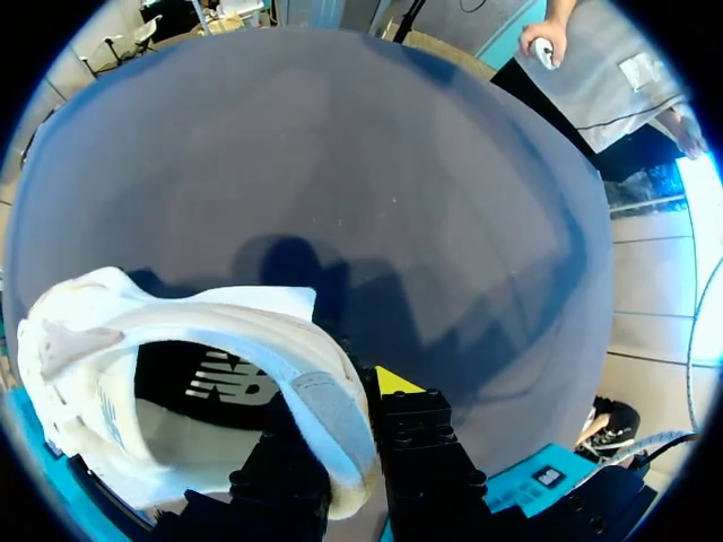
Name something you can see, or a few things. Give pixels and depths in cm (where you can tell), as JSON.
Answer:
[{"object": "shoe", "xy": [171, 328], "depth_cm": 7.3}, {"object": "heel collar", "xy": [329, 412]}]

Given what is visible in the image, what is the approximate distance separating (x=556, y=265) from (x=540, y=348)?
0.120m

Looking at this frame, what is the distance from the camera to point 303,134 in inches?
7.40

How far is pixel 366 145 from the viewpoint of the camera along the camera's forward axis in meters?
0.201

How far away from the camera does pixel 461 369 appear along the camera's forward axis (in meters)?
0.214

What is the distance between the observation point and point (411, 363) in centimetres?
20.2

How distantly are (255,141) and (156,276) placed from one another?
0.151 m

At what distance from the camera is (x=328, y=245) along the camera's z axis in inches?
7.49

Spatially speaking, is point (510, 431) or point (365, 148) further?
point (510, 431)

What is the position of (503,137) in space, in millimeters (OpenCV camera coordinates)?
(200, -194, 246)

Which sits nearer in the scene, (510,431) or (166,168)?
(166,168)

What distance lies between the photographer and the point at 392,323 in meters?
0.200

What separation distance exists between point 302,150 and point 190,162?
4.34 inches

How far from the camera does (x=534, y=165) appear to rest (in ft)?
0.851

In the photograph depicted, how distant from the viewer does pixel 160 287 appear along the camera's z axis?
0.511 ft

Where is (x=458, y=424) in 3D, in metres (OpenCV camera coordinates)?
(0.110, 0.164, 0.213)

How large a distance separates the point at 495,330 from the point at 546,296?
4.41 inches

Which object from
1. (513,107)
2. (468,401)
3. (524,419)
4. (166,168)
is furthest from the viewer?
(513,107)
